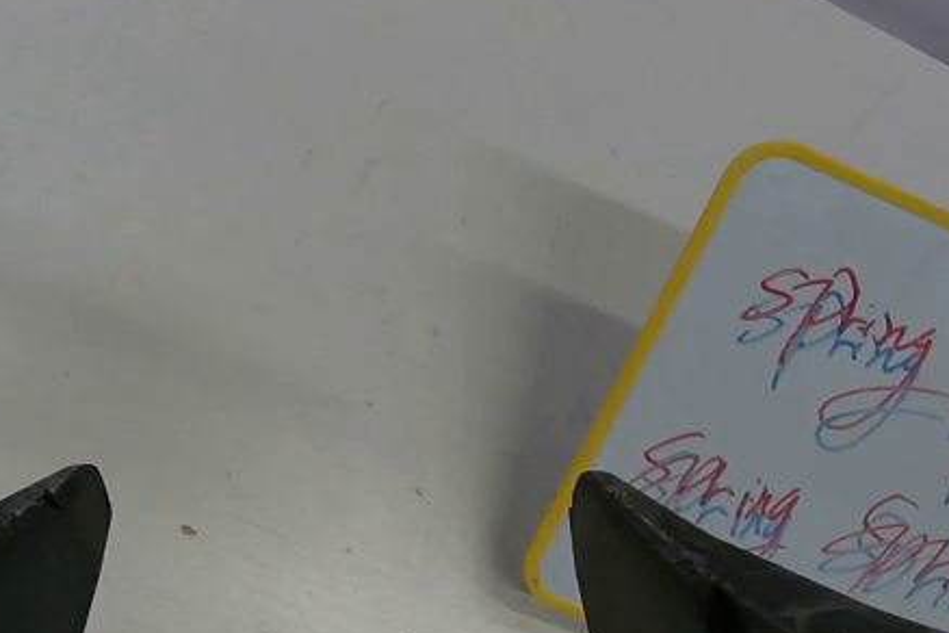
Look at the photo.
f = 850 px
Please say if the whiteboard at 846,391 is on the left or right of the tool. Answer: right
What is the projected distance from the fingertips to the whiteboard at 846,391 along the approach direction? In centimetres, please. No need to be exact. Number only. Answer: 14
